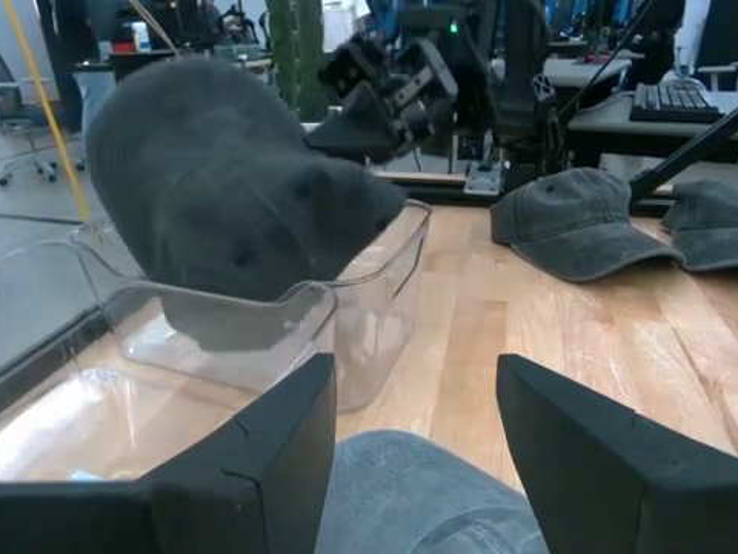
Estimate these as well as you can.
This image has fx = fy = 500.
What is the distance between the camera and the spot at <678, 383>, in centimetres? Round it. about 37 centimetres
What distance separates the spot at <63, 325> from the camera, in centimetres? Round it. about 42 centimetres
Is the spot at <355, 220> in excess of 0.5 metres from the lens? no
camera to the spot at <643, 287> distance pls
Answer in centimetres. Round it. about 50 centimetres
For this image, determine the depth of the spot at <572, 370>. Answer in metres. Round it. about 0.39 metres
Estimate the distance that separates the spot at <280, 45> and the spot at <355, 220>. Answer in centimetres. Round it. about 41 centimetres
